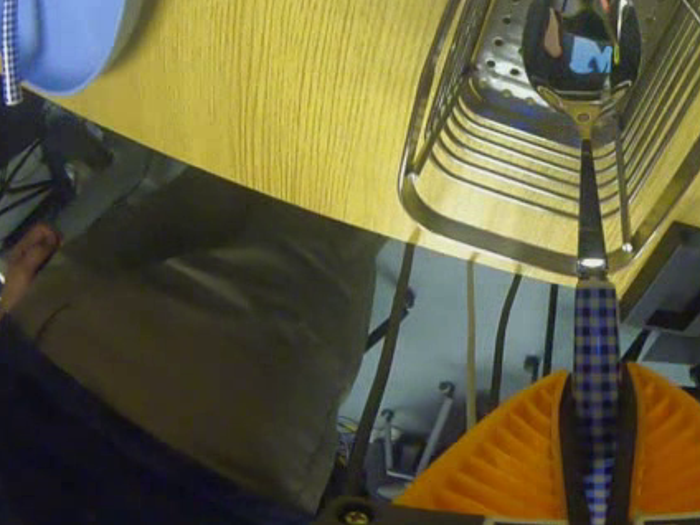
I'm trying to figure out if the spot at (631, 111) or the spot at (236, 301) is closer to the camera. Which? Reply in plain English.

For the spot at (631, 111) versus the spot at (236, 301), closer to the camera is the spot at (631, 111).

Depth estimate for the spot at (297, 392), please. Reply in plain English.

The distance from the camera to the spot at (297, 392) is 45.2 centimeters.

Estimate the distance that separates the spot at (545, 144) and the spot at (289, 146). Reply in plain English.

The spot at (545, 144) and the spot at (289, 146) are 13.8 centimeters apart.

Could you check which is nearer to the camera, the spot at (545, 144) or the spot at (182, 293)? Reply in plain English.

In this photo, of the spot at (545, 144) and the spot at (182, 293), the one closer to the camera is the spot at (545, 144).

